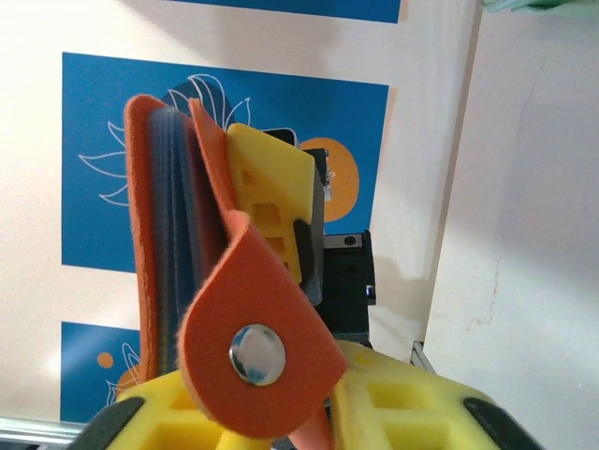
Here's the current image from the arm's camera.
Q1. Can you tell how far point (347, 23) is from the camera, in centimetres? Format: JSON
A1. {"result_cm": 65.2}

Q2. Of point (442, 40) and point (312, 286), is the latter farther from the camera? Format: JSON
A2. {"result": false}

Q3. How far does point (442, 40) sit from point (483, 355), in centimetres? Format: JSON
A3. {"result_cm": 53.3}

